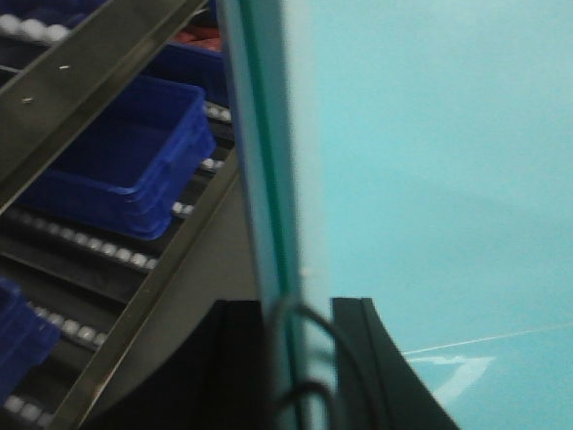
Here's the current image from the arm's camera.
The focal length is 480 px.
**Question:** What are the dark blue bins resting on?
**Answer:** The dark blue bins are resting on a conveyor with rollers.

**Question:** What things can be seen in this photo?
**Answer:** There are dark blue bins, a roller conveyor with metal rails, a large pale turquoise surface with a teal edge, and part of a dark gripper.

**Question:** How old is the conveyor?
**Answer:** The photo can't show how old the conveyor is, so I can't tell.

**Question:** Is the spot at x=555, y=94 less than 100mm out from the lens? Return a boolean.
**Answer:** false

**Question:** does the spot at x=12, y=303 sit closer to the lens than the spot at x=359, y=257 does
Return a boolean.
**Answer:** false

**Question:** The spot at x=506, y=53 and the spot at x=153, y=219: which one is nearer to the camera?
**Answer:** the spot at x=506, y=53

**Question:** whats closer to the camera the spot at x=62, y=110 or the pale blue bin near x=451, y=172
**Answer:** the pale blue bin near x=451, y=172

